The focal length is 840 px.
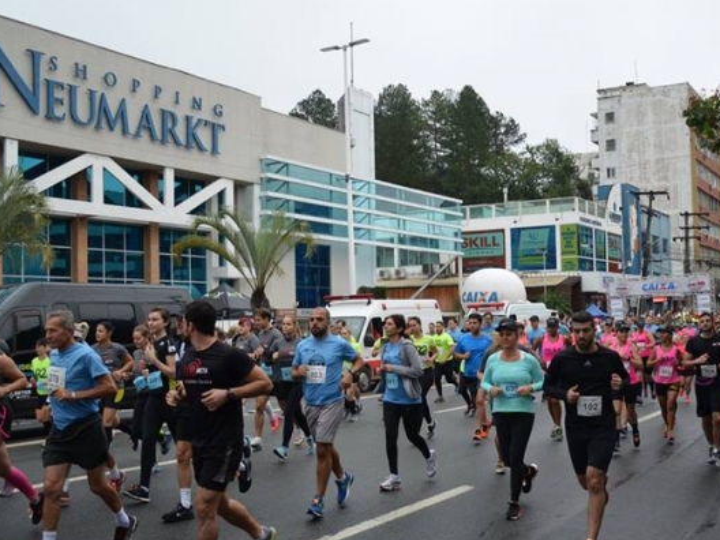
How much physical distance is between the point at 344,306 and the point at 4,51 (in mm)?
15456

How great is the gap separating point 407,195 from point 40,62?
22198mm

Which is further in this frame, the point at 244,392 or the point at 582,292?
the point at 582,292

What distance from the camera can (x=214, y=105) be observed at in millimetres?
35712

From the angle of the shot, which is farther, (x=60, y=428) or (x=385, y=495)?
(x=385, y=495)

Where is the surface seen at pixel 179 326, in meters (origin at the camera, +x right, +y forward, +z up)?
(-1.94, 9.06, -0.61)

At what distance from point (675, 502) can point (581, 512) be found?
1170mm

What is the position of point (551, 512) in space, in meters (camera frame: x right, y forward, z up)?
(1.81, 7.93, -2.29)

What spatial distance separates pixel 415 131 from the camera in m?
77.4

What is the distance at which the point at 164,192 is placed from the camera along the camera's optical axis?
33.4 meters

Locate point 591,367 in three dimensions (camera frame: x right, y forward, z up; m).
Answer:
(1.87, 6.80, -0.79)

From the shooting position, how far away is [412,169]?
75845 mm

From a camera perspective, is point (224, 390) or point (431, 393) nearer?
point (224, 390)

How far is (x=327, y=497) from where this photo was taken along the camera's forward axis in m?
8.47

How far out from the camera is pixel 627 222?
68.1 m

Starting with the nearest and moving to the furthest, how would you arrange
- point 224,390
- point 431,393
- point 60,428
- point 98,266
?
point 224,390, point 60,428, point 431,393, point 98,266

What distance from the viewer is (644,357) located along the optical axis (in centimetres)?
1576

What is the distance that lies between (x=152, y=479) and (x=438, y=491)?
318cm

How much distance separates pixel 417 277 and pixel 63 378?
4168 centimetres

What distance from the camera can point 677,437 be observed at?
1294 cm

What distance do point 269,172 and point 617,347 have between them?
1009 inches

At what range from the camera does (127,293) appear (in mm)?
16642

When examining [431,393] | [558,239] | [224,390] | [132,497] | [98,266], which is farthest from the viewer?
[558,239]
